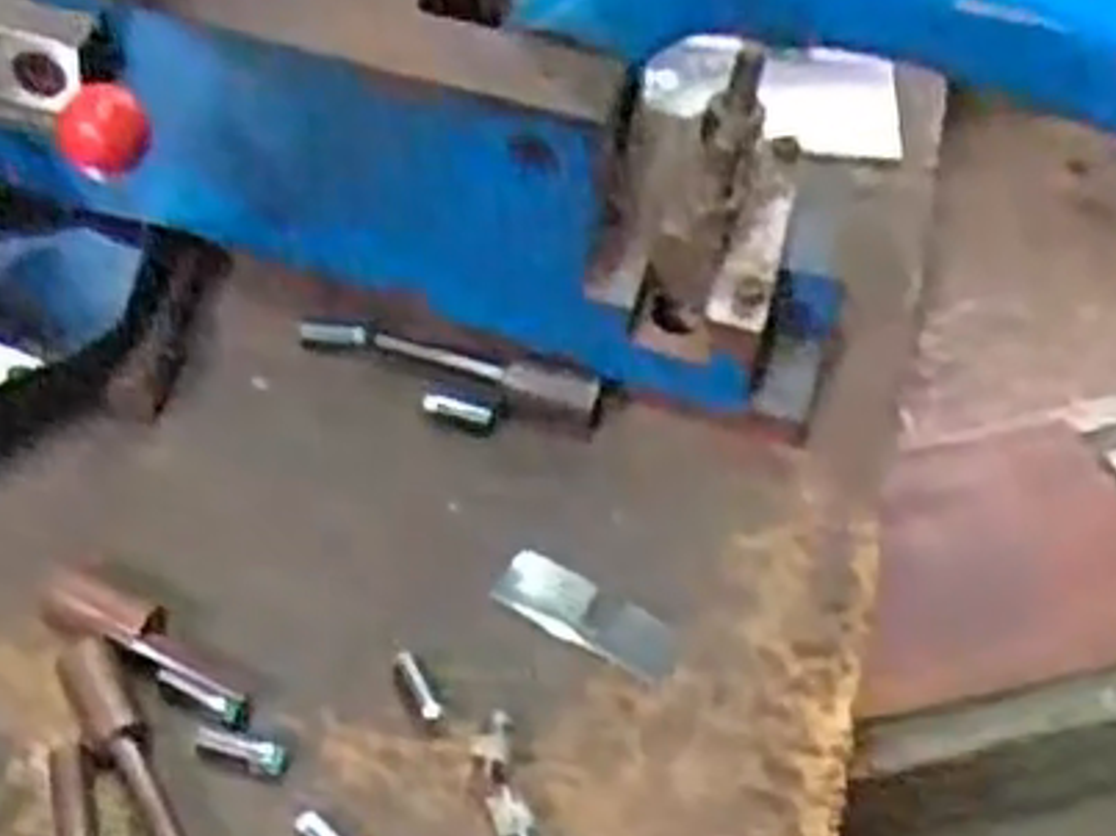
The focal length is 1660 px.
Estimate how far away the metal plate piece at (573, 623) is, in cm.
55.6
